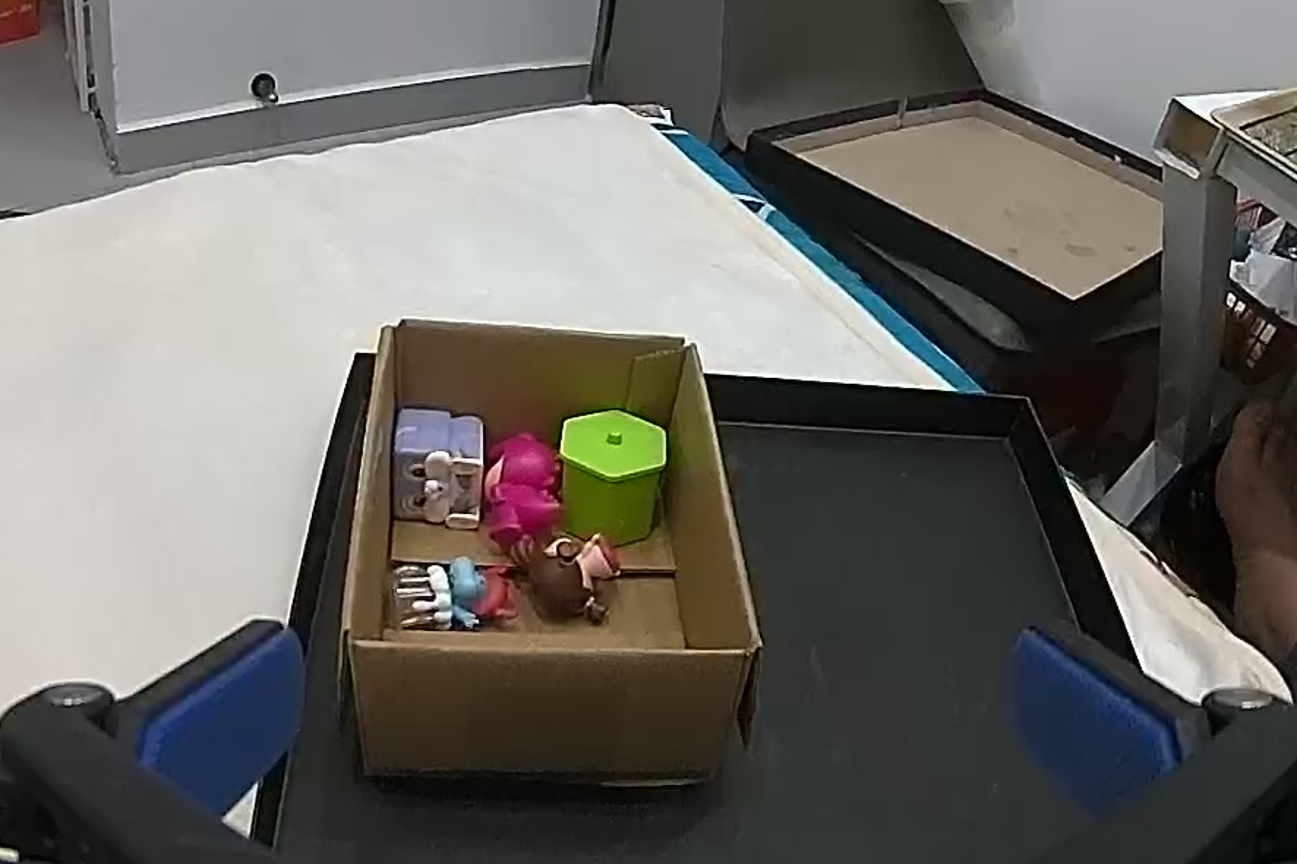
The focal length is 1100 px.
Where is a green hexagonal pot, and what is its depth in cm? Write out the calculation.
Location: (612, 475)
Opposite edges: (561, 478), (663, 478)
Apparent span = 663 - 561 = 102 px
Real span ≈ 4.9 cm
Depth = focal length · real span / apparent span = 1100 · 4.9 / 102 = 52.8 cm
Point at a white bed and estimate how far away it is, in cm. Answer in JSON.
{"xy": [15, 388], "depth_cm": 58.7}
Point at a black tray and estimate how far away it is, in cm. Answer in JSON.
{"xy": [892, 567], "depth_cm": 57.7}
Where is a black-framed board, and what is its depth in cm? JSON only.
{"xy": [978, 199], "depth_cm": 99.7}
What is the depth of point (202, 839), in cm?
6.9
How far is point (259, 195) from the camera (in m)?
0.790
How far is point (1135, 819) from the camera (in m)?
0.071
